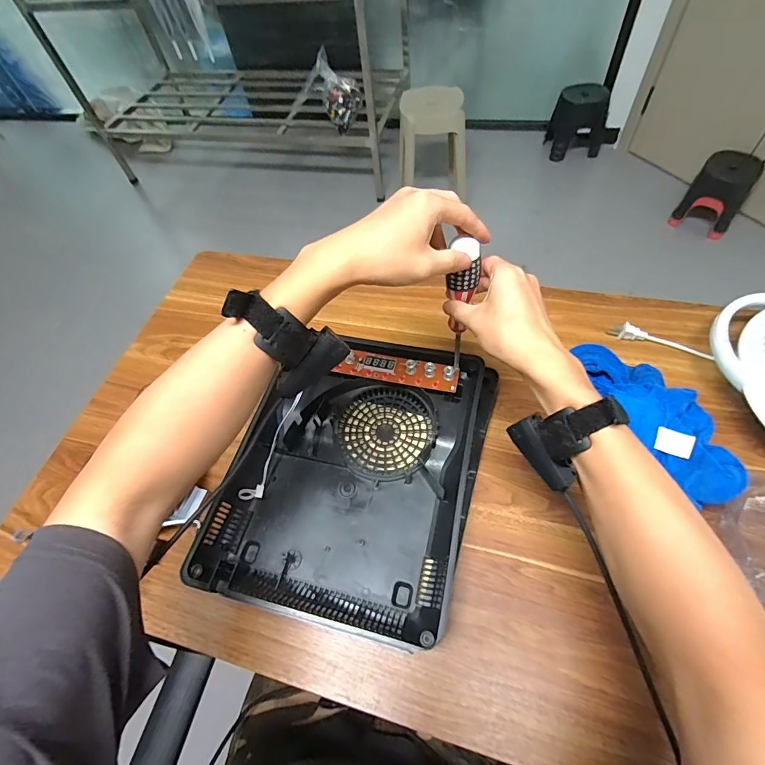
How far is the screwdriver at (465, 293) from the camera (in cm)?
45.3
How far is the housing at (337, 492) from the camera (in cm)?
49.0
